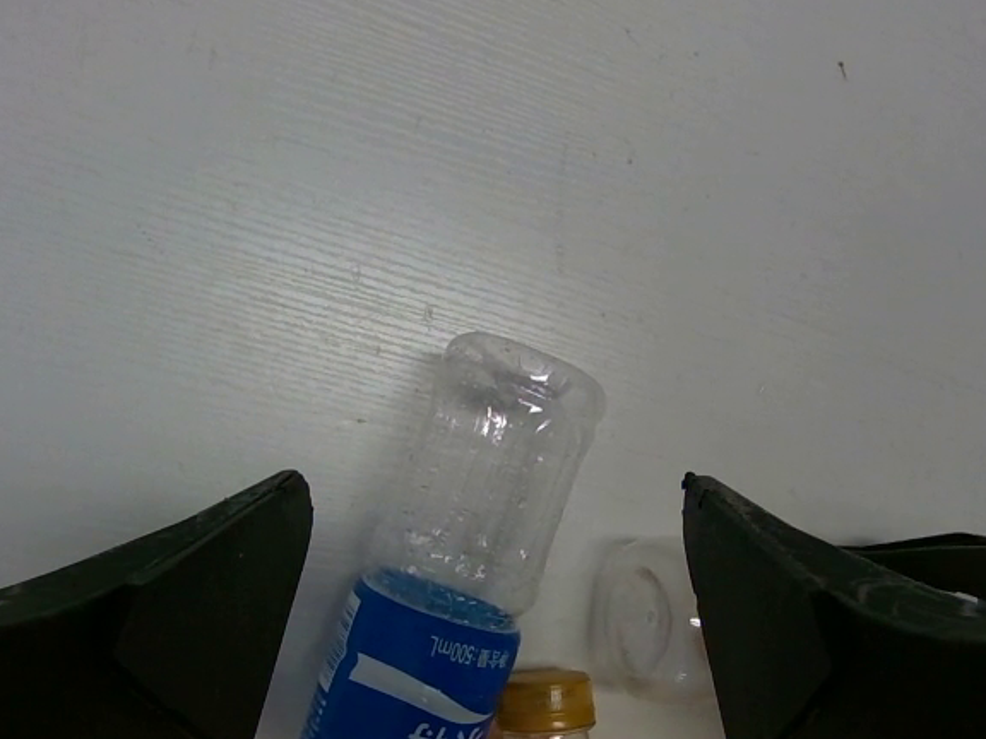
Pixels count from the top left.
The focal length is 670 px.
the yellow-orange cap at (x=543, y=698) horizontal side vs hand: right
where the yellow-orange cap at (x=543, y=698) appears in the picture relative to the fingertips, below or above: below
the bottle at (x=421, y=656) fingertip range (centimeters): 9
